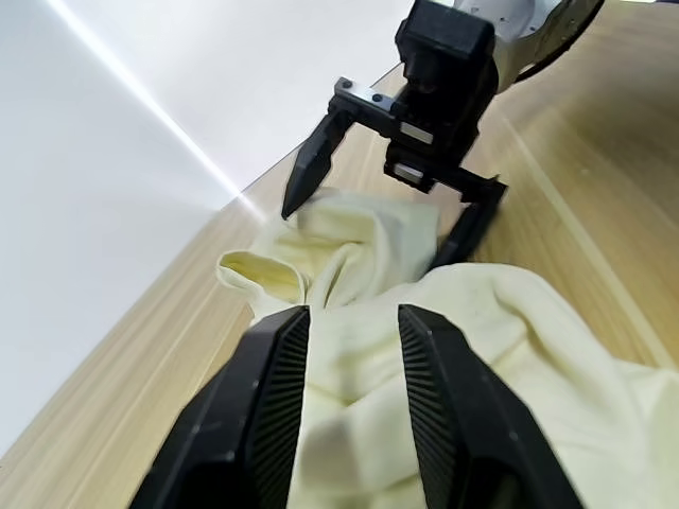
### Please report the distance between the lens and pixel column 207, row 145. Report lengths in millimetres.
The depth of pixel column 207, row 145 is 907mm.

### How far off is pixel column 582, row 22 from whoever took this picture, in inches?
Pixel column 582, row 22 has a depth from the camera of 9.0in.

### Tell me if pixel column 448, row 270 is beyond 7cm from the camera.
Yes.

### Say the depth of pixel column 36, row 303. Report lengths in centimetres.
The distance between the lens and pixel column 36, row 303 is 55.6cm.

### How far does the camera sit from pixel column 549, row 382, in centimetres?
From where the picture was taken, pixel column 549, row 382 is about 12.7cm away.

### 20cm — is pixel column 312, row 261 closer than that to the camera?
No.

